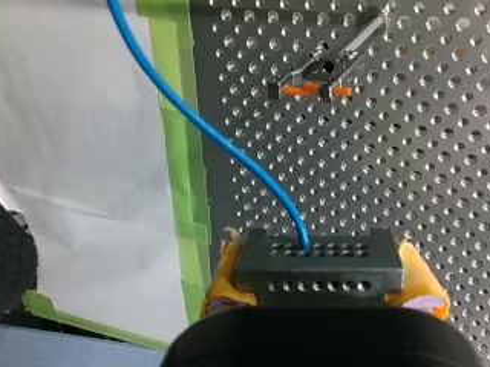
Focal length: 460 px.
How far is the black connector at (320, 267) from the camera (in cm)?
11.4
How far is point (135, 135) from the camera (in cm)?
46.6
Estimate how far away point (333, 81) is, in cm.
20.3
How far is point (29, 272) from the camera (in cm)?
65.6
